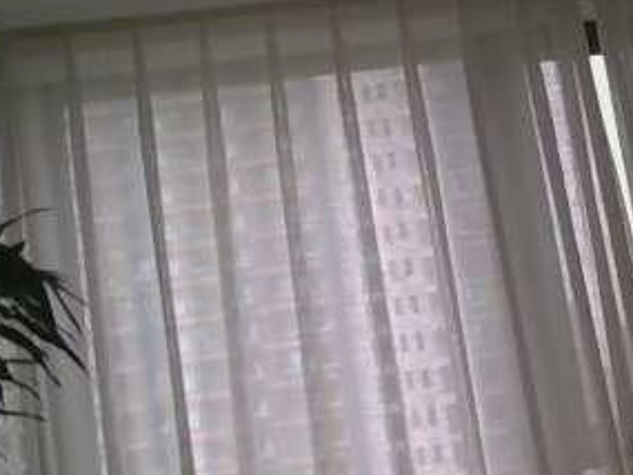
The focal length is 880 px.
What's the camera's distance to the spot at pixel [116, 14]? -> 8.2 ft.
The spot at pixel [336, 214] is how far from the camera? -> 8.2 ft.
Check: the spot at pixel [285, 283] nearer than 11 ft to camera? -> Yep.
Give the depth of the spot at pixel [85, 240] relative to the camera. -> 8.3 ft.
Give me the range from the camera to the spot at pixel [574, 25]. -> 8.5 ft.
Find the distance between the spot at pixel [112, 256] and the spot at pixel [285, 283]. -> 1.6 ft.
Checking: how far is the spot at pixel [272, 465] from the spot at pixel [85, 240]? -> 2.6 ft.
